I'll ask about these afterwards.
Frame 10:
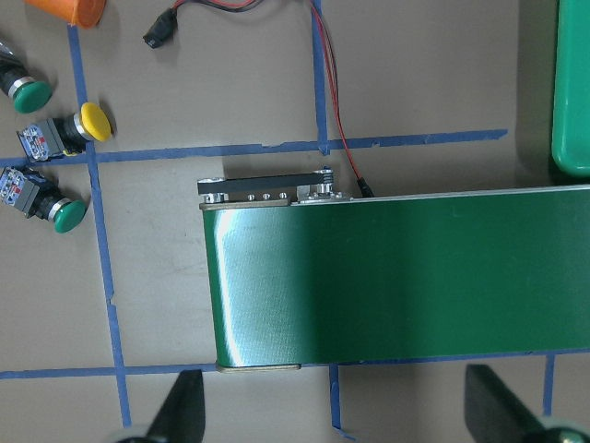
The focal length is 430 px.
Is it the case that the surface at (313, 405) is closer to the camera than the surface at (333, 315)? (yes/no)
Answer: no
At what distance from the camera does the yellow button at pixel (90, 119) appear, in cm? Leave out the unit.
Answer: 40.7
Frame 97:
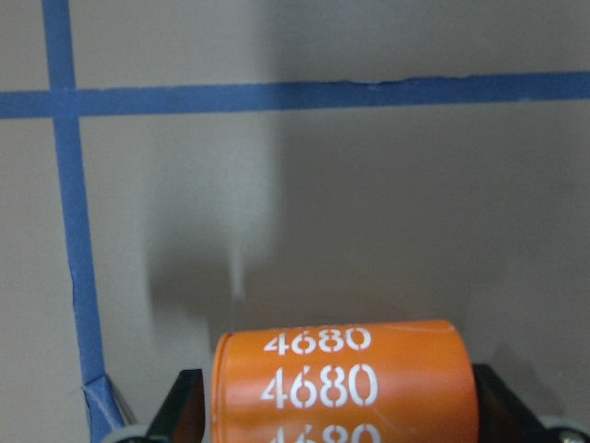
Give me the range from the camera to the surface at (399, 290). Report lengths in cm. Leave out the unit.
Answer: 17.0
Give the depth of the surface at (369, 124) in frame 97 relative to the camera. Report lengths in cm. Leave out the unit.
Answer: 16.1
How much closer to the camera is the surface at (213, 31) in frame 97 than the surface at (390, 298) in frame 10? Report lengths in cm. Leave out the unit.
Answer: 23.4
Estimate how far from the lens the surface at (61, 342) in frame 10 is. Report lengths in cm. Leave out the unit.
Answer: 47.9
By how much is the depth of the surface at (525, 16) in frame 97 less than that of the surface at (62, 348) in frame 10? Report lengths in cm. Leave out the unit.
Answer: 32.5
